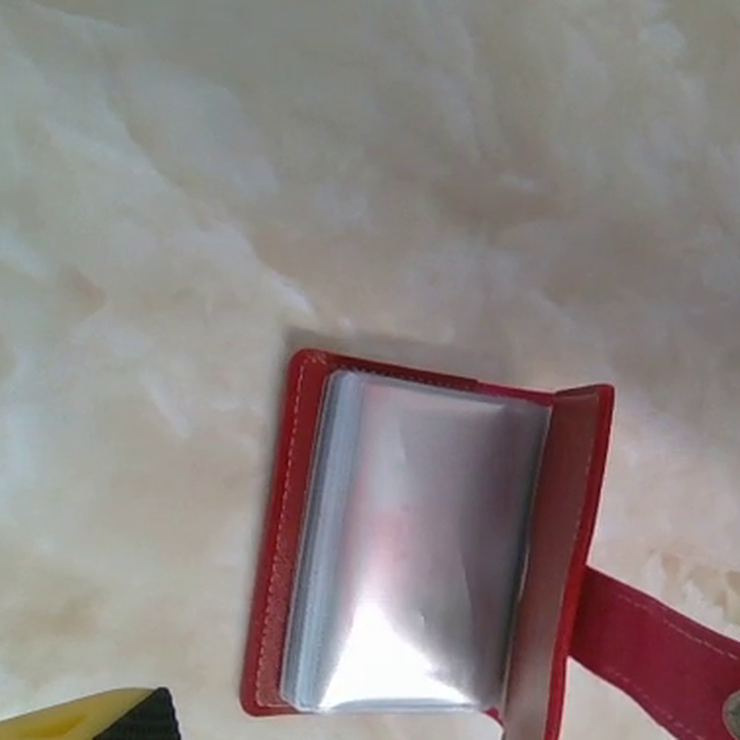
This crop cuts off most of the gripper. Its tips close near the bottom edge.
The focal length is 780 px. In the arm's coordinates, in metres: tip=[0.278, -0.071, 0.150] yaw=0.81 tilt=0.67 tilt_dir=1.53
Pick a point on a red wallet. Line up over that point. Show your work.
Red wallet: at (686, 670)
Spot straight below the gripper: (221, 559)
Error right in the picture ≈ 0.054 m
Error up in the picture ≈ -0.006 m
Picture right, in the arm's axes = (cos(yaw), sin(yaw)) = (cos(0.81), sin(0.81)) = (0.689, 0.724)
Picture up, in the arm's axes = (-sin(yaw), cos(yaw)) = (-0.724, 0.689)
Move = error right × picture right + error up × picture up = 0.054 × (0.689, 0.724) + (-0.006) × (-0.724, 0.689) = (0.042, 0.035) m
New position = tip + move = (0.278, -0.071) + (0.042, 0.035) = (0.320, -0.036) m
Distance to move = √(0.042² + 0.035²) = 0.055 m
Lined up before the move (within 0.02 m)? 0.055 ≥ 0.02, so no
